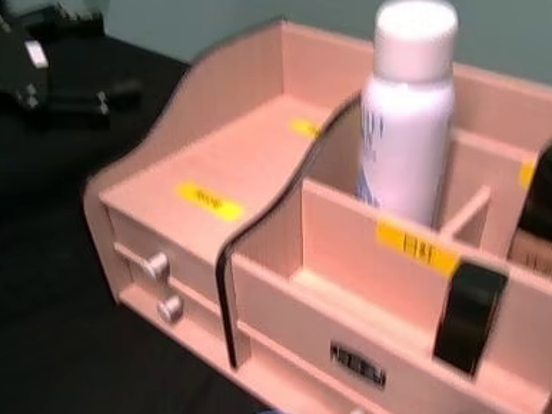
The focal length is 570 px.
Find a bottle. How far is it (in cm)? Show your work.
Position in the image: (409, 93)
Endpoints: (362, 102), (450, 114)
Size in the image = √((450 - 362)² + (114 - 102)²) = 89 px
Real size ≈ 4.0 cm
Distance = focal length · real size / size in the image = 570 · 4.0 / 89 = 25.6 cm
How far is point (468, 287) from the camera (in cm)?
21.2
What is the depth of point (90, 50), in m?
0.749
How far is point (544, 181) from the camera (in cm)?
23.8
